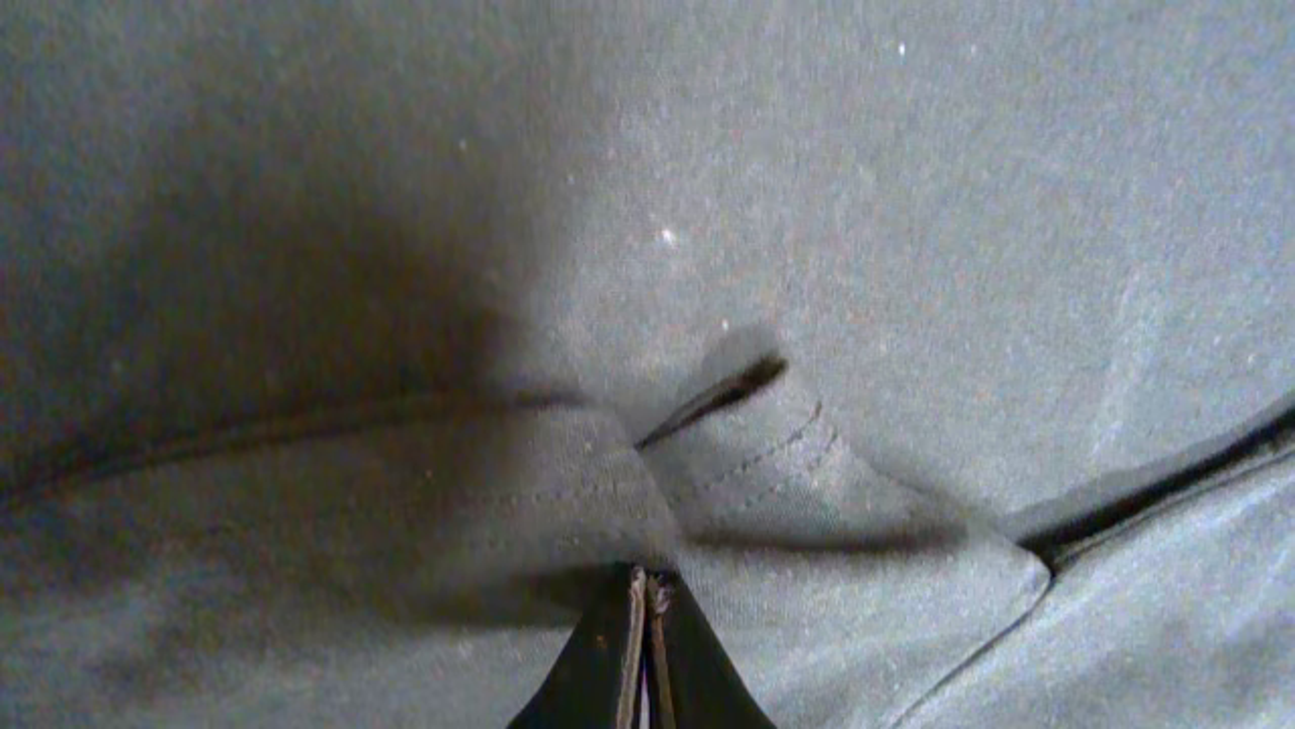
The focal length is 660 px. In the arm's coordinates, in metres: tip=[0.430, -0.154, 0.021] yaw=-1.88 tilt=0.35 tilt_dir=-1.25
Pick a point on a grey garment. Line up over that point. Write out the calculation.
Grey garment: pixel (964, 189)
Spot straight below the gripper: (612, 534)
Offset right in the picture ≈ 0.072 m
Offset up in the picture ≈ 0.059 m
Picture right, in the arm's axes = (cos(yaw), sin(yaw)) = (cos(-1.88), sin(-1.88)) = (-0.304, -0.953)
Picture up, in the arm's axes = (-sin(yaw), cos(yaw)) = (0.953, -0.304)
Move = offset right × picture right + offset up × picture up = 0.072 × (-0.304, -0.953) + 0.059 × (0.953, -0.304) = (0.034, -0.087) m
New position = tip + move = (0.430, -0.154) + (0.034, -0.087) = (0.464, -0.241) m
Length of the move = √(0.034² + (-0.087)²) = 0.093 m
Lined up already (within 0.02 m)? 0.093 ≥ 0.02, so no
